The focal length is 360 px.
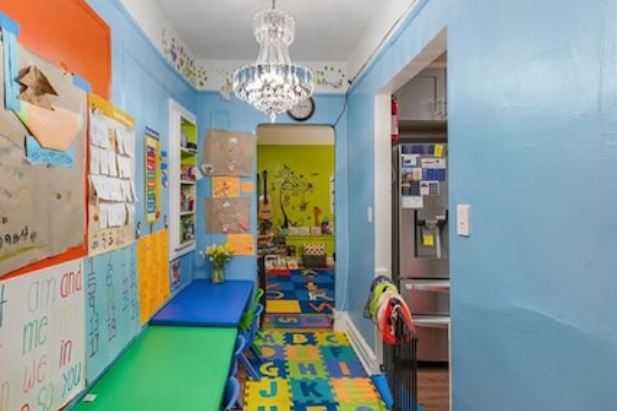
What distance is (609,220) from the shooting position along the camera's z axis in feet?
2.89

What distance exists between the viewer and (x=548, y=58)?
3.45 ft

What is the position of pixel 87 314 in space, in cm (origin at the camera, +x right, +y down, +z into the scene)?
(-88, 43, 137)

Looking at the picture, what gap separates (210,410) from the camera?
1310mm

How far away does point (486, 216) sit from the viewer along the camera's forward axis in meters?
1.37

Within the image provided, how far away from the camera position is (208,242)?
136 inches

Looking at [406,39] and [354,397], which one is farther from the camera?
[354,397]

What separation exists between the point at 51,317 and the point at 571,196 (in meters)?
1.57

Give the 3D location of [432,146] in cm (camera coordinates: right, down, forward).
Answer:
(94, -46, 292)

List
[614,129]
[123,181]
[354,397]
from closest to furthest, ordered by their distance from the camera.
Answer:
[614,129]
[123,181]
[354,397]

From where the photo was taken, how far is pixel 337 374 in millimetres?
2807

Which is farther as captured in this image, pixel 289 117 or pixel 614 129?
pixel 289 117

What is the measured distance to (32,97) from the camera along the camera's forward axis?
1025 mm

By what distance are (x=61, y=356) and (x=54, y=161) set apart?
67 cm

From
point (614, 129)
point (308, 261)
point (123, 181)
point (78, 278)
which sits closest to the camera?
point (614, 129)

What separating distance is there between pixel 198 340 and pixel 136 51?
5.39 feet

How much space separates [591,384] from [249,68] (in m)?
1.94

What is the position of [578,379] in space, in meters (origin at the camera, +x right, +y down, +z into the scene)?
(0.66, 0.43, 0.98)

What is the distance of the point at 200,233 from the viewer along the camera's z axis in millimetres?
3424

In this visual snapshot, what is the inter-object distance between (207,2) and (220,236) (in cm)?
202

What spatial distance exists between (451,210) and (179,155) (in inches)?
82.0

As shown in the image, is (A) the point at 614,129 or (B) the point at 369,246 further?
(B) the point at 369,246

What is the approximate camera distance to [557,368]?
1052 millimetres
